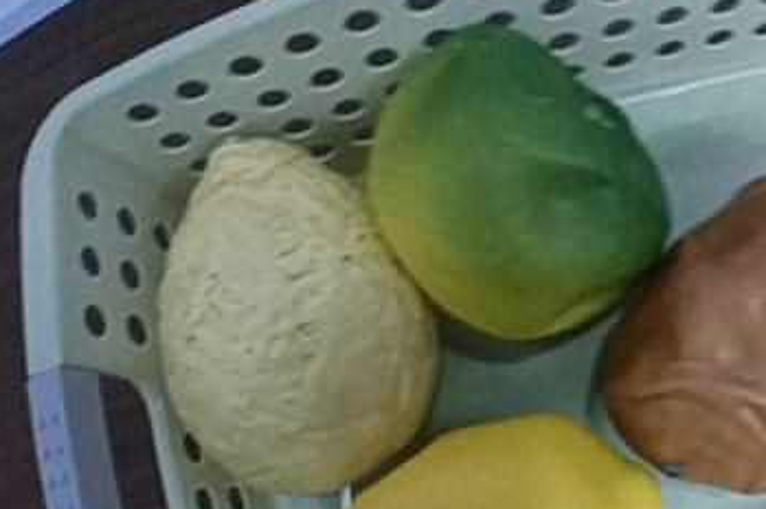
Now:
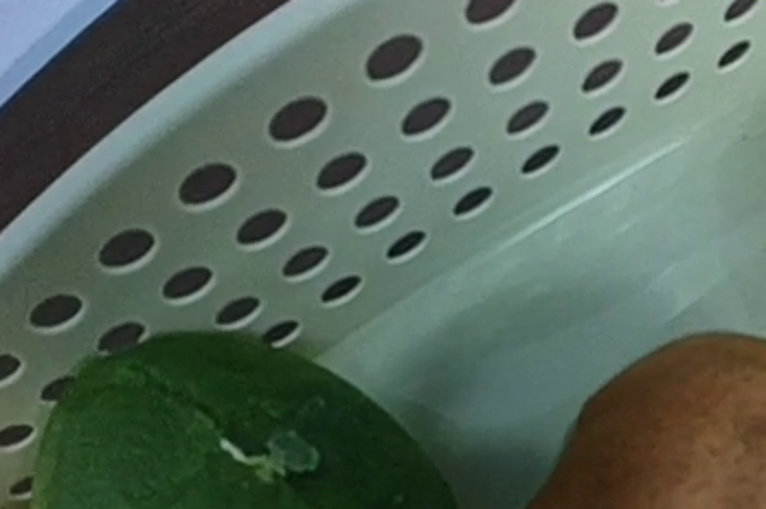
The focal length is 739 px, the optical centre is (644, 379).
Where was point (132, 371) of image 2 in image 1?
[515, 35]
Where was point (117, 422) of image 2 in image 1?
[511, 52]
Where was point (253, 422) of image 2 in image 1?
[586, 88]
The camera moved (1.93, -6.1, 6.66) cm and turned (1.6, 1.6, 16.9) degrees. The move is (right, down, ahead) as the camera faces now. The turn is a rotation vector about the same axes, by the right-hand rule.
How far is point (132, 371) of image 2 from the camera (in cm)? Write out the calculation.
In image 1: (515, 35)
Lens distortion: too large to triangulate
Estimated depth ≈ 9.0 cm
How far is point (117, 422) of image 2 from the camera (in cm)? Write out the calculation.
In image 1: (511, 52)
Lens distortion: too large to triangulate
Estimated depth ≈ 8.2 cm
